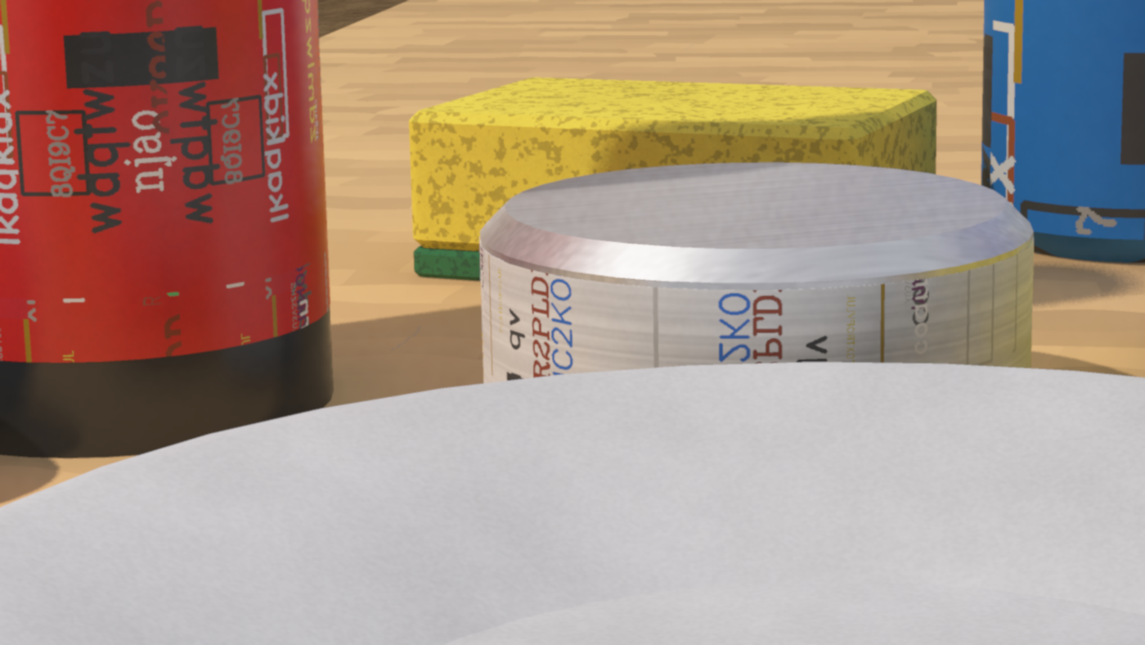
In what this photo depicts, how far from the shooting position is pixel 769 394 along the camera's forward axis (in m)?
0.323

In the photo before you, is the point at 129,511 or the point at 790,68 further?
the point at 790,68

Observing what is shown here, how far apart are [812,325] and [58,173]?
0.374 feet

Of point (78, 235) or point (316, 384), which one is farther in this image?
point (316, 384)

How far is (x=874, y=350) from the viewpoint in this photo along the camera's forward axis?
0.337 m

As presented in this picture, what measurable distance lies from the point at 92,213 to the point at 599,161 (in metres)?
0.139

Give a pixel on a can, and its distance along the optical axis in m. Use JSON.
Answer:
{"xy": [754, 271], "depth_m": 0.334}

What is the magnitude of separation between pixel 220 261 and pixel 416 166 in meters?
0.126

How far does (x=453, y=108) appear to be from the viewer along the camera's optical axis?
0.493 metres

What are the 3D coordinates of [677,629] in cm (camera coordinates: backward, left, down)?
(-27.7, -1.2, 3.5)

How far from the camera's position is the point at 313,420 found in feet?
1.005

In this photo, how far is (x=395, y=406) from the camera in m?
0.313

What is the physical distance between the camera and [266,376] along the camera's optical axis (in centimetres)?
37.8

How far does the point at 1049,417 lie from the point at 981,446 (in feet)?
0.034

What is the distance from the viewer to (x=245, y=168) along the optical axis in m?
0.369

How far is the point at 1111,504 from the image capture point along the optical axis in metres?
0.297

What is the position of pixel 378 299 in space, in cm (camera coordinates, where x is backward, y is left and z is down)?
(-47.6, 3.8, -0.4)

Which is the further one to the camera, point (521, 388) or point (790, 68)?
point (790, 68)
